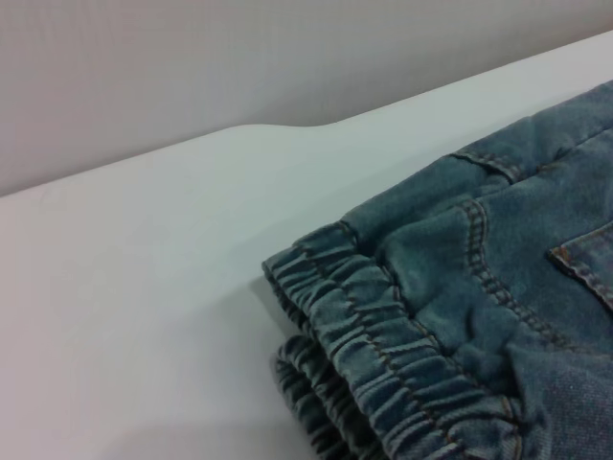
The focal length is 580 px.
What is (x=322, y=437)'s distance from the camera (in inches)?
9.01

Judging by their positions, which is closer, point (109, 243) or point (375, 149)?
point (109, 243)

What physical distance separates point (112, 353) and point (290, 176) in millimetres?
134

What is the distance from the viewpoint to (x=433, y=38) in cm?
38.5

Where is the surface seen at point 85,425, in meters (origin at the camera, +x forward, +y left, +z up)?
(0.232, 0.084, -0.076)

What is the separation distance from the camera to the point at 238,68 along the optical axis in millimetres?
327

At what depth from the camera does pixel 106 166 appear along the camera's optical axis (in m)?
0.327

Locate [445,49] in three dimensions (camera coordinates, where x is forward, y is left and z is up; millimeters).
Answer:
(397, -98, 124)

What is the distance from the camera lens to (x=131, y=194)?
1.028ft

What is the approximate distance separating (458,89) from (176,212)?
0.667 feet

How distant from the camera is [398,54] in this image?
378 mm

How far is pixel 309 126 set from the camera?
1.167ft

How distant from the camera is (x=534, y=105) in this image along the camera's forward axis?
376 mm

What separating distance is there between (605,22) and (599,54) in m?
0.070

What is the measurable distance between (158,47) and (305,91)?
99 mm

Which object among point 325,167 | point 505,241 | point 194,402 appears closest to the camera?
point 194,402

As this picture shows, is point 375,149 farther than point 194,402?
Yes

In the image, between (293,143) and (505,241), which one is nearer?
(505,241)

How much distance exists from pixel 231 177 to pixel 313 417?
145mm

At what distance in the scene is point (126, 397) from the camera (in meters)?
0.240

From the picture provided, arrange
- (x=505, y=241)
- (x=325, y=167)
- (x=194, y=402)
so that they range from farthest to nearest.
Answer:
1. (x=325, y=167)
2. (x=505, y=241)
3. (x=194, y=402)

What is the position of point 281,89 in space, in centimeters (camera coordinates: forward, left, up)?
(35.1, 1.1, 8.6)
